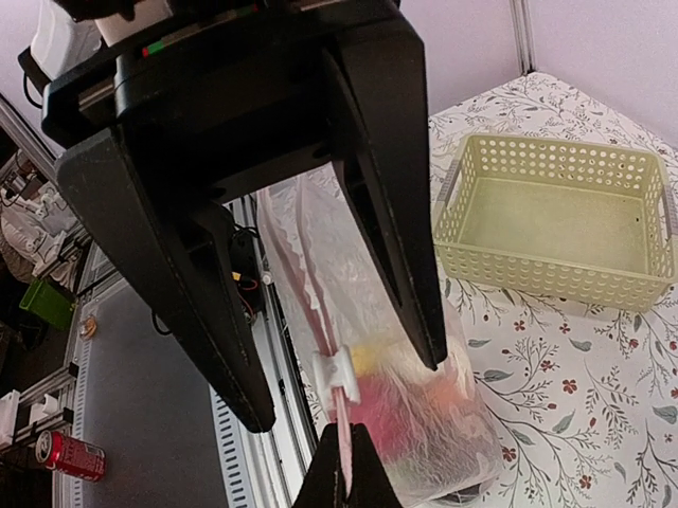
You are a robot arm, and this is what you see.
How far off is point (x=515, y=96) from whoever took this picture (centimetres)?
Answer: 64 cm
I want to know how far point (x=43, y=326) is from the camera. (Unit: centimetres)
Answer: 231 cm
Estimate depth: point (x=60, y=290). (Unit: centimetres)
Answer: 228 cm
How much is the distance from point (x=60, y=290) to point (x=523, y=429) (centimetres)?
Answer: 313 cm
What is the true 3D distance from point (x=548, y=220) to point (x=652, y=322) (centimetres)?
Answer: 20 cm
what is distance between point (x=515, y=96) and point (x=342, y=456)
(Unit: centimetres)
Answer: 77 cm
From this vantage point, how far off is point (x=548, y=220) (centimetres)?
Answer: 44 cm
